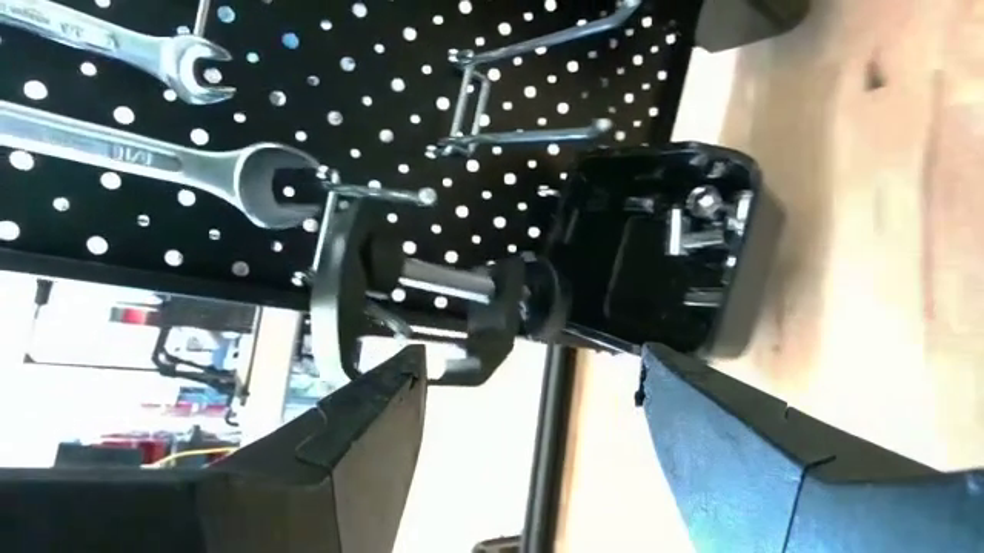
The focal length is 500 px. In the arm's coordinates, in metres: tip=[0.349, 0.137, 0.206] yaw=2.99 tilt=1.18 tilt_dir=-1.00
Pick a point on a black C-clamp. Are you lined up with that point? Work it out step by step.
Black C-clamp: at (332, 315)
Going straight down, the gripper lands at: (938, 429)
Error right in the picture ≈ -0.079 m
Error up in the picture ≈ 0.031 m
Picture right, in the arm's axes = (cos(yaw), sin(yaw)) = (cos(2.99), sin(2.99)) = (-0.989, 0.151)
Picture up, in the arm's axes = (-sin(yaw), cos(yaw)) = (-0.151, -0.989)
Move = error right × picture right + error up × picture up = -0.079 × (-0.989, 0.151) + 0.031 × (-0.151, -0.989) = (0.073, -0.043) m
New position = tip + move = (0.349, 0.137) + (0.073, -0.043) = (0.422, 0.094) m
Length of the move = √(0.073² + (-0.043)²) = 0.085 m
Lined up (within 0.02 m)? 0.085 ≥ 0.02, so no
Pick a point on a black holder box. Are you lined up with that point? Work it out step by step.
Black holder box: at (661, 263)
Going straight down, the gripper lands at: (938, 429)
Error right in the picture ≈ -0.076 m
Error up in the picture ≈ 0.093 m
Picture right, in the arm's axes = (cos(yaw), sin(yaw)) = (cos(2.99), sin(2.99)) = (-0.989, 0.151)
Picture up, in the arm's axes = (-sin(yaw), cos(yaw)) = (-0.151, -0.989)
Move = error right × picture right + error up × picture up = -0.076 × (-0.989, 0.151) + 0.093 × (-0.151, -0.989) = (0.061, -0.103) m
New position = tip + move = (0.349, 0.137) + (0.061, -0.103) = (0.410, 0.034) m
Length of the move = √(0.061² + (-0.103)²) = 0.120 m
Lined up (within 0.02 m)? 0.120 ≥ 0.02, so no
